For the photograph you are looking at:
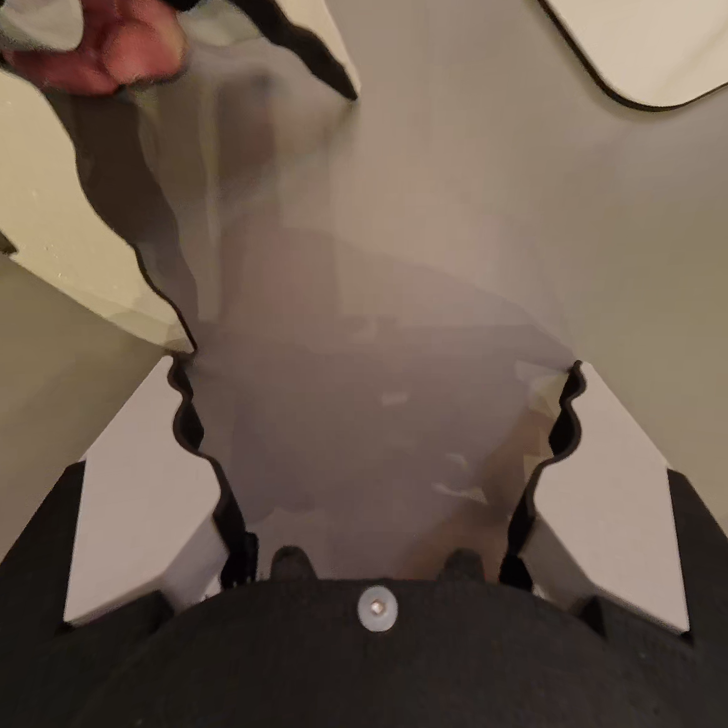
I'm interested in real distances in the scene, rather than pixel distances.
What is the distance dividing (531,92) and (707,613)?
0.200m

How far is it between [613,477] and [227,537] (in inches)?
3.36

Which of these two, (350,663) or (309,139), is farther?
(309,139)

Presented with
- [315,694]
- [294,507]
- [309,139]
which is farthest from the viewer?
[309,139]

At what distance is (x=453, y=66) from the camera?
16.3 centimetres

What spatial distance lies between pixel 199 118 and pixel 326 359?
12.8 cm

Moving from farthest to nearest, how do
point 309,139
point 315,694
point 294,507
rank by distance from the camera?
point 309,139 > point 294,507 > point 315,694

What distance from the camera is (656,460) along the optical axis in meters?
0.077

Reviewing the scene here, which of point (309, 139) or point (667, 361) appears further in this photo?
point (309, 139)

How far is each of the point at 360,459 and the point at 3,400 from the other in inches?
5.77

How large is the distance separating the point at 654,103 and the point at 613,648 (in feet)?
0.699

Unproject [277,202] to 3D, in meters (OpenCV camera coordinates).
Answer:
(-0.038, -0.071, 0.154)

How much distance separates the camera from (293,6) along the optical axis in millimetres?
121

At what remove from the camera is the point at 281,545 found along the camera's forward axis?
0.128 m

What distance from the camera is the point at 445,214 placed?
0.494 feet

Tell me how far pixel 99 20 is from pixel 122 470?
0.532 ft

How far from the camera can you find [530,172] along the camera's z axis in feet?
0.501

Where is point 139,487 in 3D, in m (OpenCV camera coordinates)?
(-0.048, 0.027, 0.072)

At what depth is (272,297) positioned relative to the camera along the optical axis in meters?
0.147

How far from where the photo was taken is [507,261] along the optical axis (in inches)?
5.74

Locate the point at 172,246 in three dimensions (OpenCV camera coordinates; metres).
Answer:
(-0.083, -0.050, 0.152)

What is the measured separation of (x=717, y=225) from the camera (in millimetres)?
145
